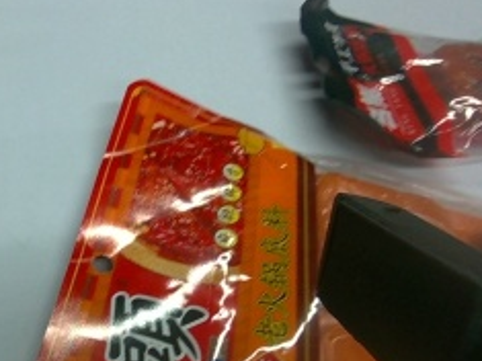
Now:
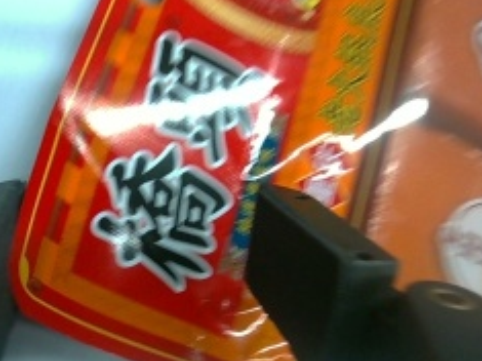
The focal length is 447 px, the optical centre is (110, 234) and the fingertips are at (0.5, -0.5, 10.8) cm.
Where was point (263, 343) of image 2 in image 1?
out of view
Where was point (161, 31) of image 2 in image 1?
[112, 294]
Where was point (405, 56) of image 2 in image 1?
[313, 272]
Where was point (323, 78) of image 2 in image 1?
[252, 302]
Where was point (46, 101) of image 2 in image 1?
out of view
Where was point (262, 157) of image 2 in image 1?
out of view
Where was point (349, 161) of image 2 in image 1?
out of view
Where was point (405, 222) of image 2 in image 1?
out of view
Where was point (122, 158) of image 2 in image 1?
out of view
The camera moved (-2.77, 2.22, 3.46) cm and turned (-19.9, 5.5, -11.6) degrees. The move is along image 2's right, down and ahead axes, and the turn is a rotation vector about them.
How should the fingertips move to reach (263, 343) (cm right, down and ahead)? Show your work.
Same point in image 1: out of view, so can't triangulate
Estimated depth ~ 11.4 cm
Right of the camera = (x - centre x) * depth / focal length = (263 - 110) * 11.4 / 447 = 3.9 cm
Down from the camera = (y - centre y) * depth / focal length = (343 - 234) * 11.4 / 447 = 2.8 cm
Offset = (right, down, depth) - fingertips = (3.9, 2.8, 11.4) - (0.5, -0.5, 10.8) = (3.4, 3.3, 0.6) cm
Between the fingers? no
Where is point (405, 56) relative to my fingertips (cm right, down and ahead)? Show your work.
Same point in image 1: (313, 272)
Lens distortion: small
With the camera's turn undone = (313, 272) rotated by (19.9, -5.5, 11.6) degrees = (270, 152)
Parallax in x = 270 - 405 = -135 px
Pixels from centre = 270 - 110 = 160 px
Depth = (focal length * move right - pixels from centre * move ahead) / parallax = (447 * (-2.77) - 160 * 3.46) / (-135) = (-1238.19 - 553.6) / (-135) = -1791.79 / (-135) = 13.3 cm
Right of the camera ~ 8.9 cm
Down from the camera ~ -5.4 cm
Offset = (right, down, depth) - fingertips = (8.9, -5.4, 13.3) - (0.5, -0.5, 10.8) = (8.4, -4.9, 2.5) cm
Between the fingers? no
